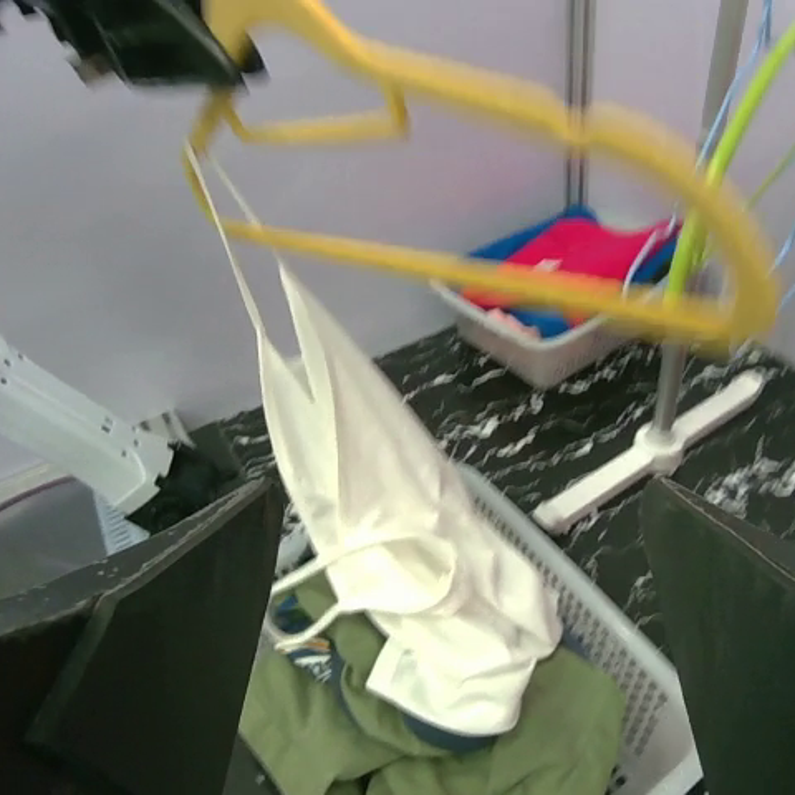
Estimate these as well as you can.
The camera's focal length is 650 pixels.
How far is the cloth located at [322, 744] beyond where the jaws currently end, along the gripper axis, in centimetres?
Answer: 2.0 centimetres along the approach axis.
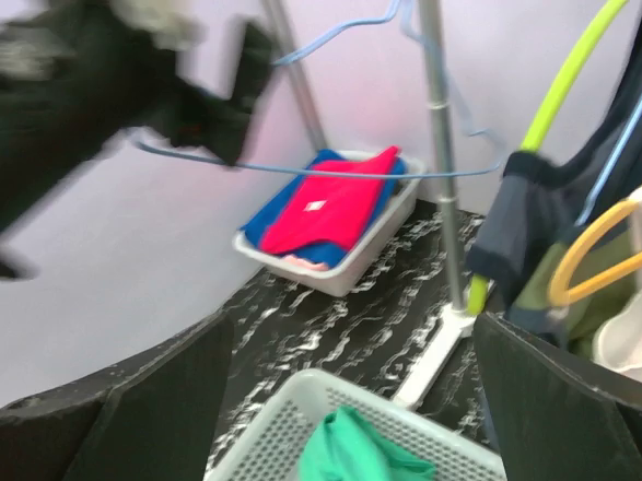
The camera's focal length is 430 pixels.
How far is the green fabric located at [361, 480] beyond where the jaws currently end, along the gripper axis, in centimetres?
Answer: 3.7 centimetres along the approach axis.
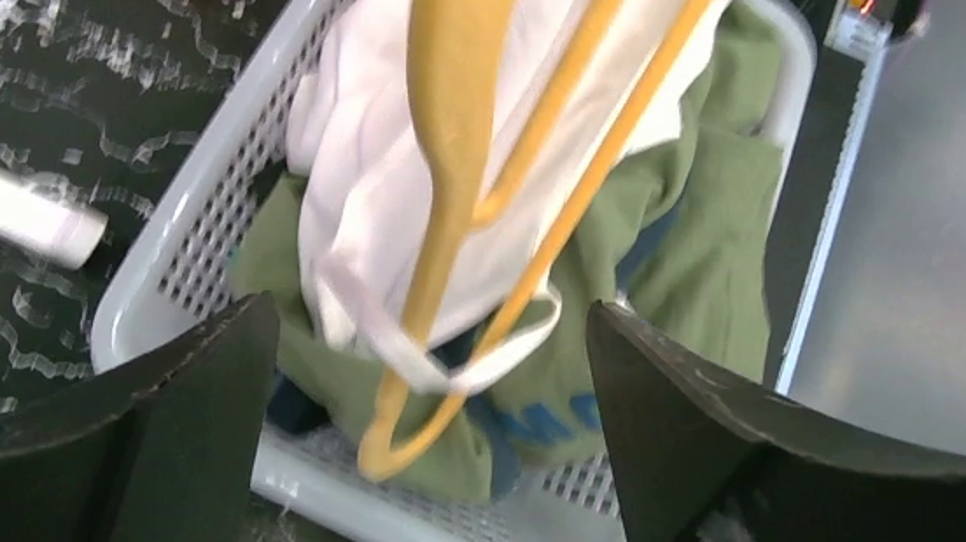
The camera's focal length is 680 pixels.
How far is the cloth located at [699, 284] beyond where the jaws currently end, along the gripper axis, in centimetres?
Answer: 10.2 centimetres along the approach axis.
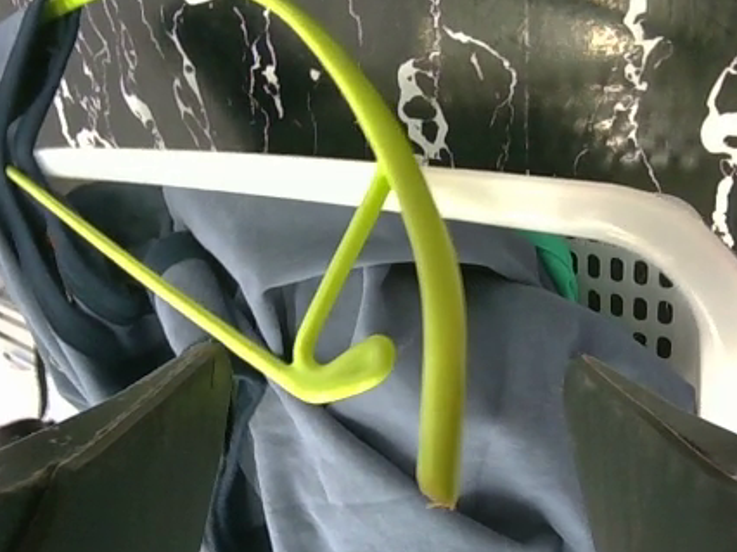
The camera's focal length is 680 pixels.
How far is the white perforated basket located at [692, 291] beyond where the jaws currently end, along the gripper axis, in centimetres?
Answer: 1.1 centimetres along the approach axis.
